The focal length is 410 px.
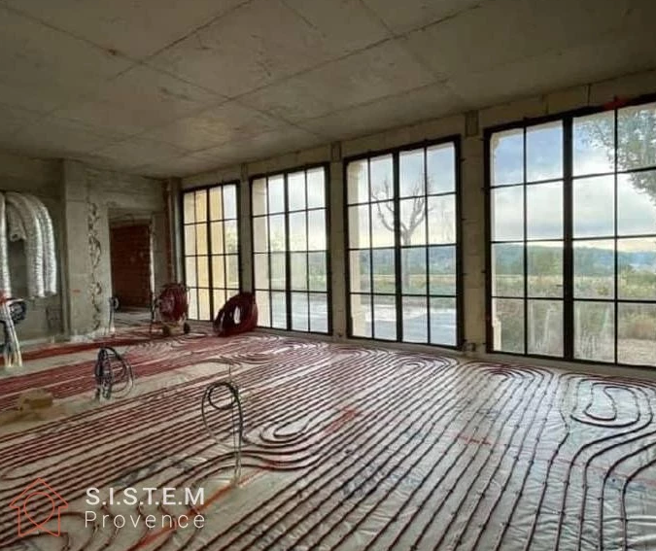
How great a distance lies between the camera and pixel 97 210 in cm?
725

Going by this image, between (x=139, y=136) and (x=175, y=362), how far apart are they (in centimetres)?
308

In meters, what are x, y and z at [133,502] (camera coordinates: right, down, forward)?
(-1.01, 1.19, 2.13)

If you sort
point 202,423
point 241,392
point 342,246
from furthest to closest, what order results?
1. point 342,246
2. point 241,392
3. point 202,423

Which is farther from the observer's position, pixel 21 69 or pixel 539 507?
pixel 21 69

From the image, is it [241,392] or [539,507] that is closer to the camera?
[539,507]

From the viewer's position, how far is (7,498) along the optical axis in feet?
7.30

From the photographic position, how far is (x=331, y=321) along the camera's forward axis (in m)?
6.31

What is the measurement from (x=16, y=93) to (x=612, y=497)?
576cm

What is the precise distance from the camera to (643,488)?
2189 millimetres

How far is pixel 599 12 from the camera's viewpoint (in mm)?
2955

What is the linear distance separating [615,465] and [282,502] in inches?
77.0

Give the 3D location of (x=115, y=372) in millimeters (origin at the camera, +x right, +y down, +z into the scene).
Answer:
(-2423, 1107, 4648)

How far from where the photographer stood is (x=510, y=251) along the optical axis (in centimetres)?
485

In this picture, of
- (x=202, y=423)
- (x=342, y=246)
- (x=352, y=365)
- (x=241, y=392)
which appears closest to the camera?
(x=202, y=423)

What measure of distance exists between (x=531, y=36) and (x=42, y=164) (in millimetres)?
7076

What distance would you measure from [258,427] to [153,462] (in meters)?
0.76

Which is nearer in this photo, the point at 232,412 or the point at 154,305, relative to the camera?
the point at 232,412

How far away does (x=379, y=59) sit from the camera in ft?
11.7

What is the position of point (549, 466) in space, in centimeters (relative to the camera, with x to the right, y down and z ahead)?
(131, 113, 243)

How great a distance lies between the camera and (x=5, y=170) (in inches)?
243

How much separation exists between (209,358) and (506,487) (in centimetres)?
393

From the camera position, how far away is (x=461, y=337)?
204 inches
